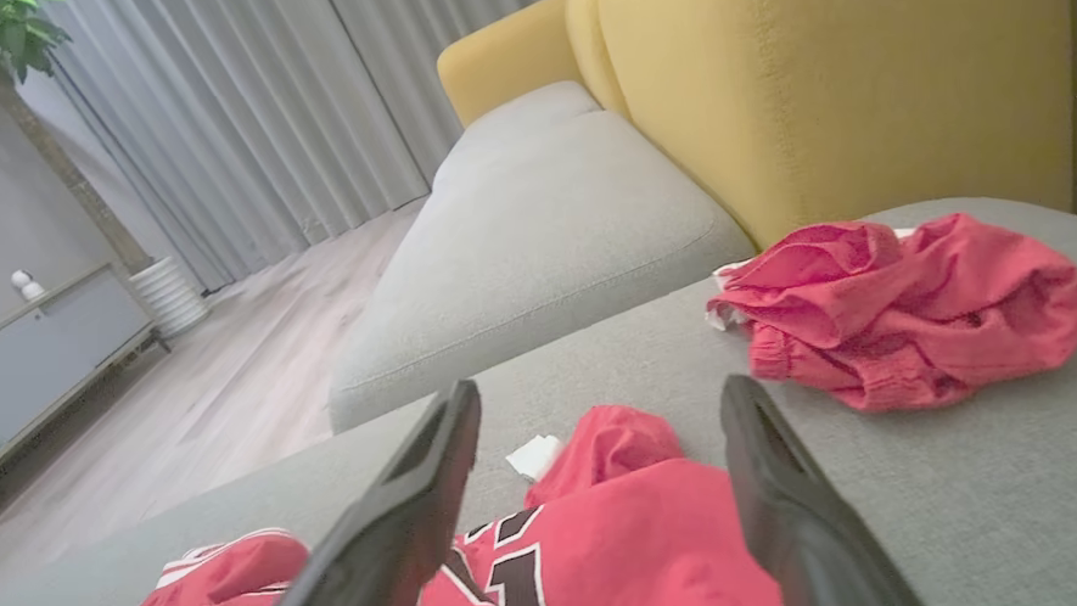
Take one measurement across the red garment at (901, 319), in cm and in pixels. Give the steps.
Actual size ≈ 8.7 cm
Edge pixels: (895, 234), (908, 408)
Size in the image = √((908 − 895)² + (408 − 234)²) = 174 px
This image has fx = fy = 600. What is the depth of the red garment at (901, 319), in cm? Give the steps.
Distance = focal length × actual size / size in the image = 600 × 8.7 / 174 = 30.0 cm
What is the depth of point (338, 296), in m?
2.526
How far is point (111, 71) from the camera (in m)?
3.331
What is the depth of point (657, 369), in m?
0.396
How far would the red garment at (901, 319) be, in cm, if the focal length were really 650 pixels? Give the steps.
Distance = focal length × actual size / size in the image = 650 × 8.7 / 174 = 32.5 cm
